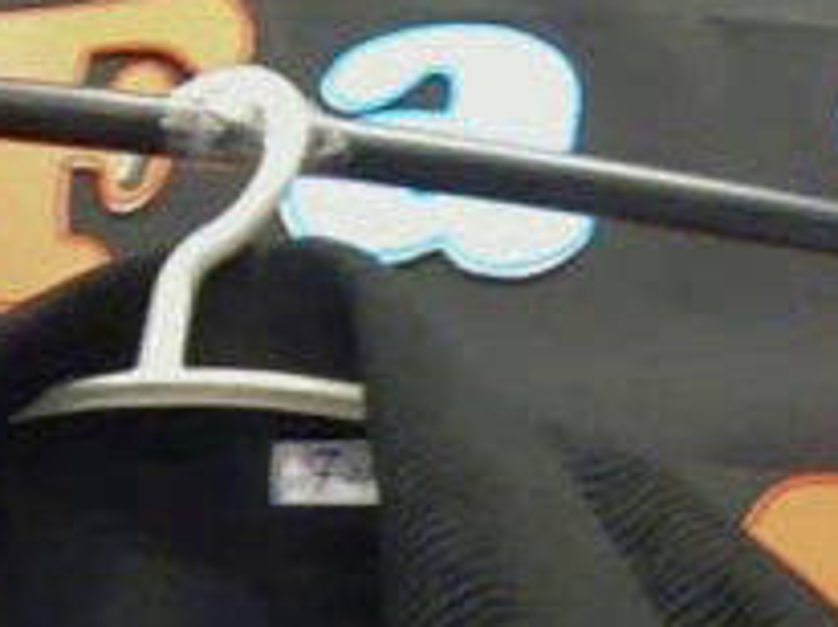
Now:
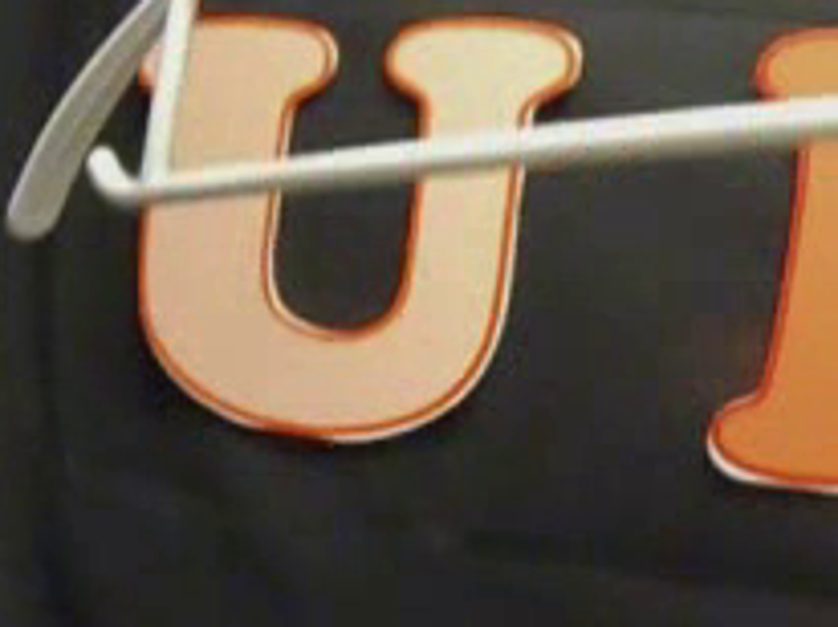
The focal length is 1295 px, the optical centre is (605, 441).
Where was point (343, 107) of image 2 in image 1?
hidden
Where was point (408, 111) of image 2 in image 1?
hidden
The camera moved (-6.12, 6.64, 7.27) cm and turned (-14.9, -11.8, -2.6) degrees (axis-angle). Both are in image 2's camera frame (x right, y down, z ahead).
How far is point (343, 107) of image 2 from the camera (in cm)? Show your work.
In image 1: hidden, so can't triangulate
Depth ≈ 89.2 cm
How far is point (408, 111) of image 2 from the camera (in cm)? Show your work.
In image 1: hidden, so can't triangulate
Depth ≈ 88.6 cm
